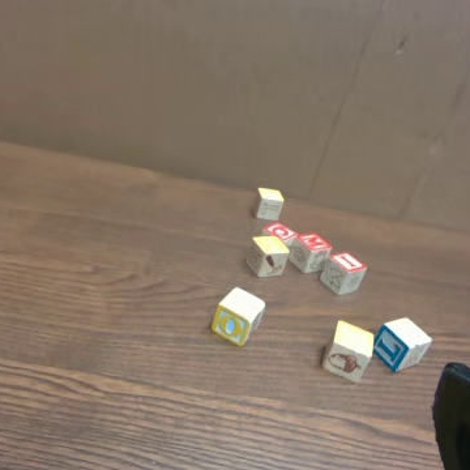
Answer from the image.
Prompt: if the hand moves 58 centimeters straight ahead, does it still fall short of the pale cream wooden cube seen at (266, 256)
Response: no

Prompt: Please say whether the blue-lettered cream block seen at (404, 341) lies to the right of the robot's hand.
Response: yes

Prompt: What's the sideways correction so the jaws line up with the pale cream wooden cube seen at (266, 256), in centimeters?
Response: right 6.0 centimeters

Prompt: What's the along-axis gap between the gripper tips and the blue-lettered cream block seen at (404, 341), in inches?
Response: approximately 7.8 inches

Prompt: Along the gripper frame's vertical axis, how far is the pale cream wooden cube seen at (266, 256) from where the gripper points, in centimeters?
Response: down 13.0 centimeters

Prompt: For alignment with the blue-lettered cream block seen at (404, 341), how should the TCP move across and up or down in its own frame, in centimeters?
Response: right 16.0 centimeters / down 15.5 centimeters

